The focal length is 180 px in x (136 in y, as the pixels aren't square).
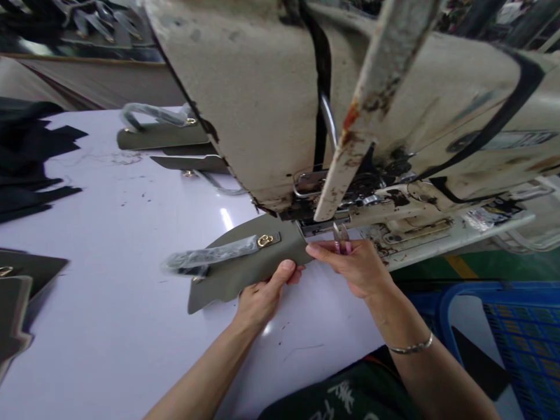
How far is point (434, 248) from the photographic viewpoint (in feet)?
1.22

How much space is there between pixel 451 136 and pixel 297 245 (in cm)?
22.0

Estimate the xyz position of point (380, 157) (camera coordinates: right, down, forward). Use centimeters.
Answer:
(6.5, -4.6, 10.6)

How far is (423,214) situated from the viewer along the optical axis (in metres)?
0.29

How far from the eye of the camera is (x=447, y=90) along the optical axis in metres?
0.06

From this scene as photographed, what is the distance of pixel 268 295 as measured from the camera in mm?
232

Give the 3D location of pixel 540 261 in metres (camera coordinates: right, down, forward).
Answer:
(2.234, 0.608, 0.998)

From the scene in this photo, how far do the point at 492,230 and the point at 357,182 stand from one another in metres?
0.62

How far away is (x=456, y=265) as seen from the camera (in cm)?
98.9

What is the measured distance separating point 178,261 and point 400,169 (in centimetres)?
27.4

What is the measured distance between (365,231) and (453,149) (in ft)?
1.14

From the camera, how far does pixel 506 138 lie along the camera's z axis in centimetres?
8.9

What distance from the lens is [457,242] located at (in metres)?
0.37

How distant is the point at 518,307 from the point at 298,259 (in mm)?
887

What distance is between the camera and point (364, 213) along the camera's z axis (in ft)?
0.93

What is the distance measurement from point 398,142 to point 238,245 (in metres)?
0.24

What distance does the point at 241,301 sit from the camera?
256 mm

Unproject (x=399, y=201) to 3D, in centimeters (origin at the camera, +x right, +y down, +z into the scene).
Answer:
(21.1, -2.0, 28.4)
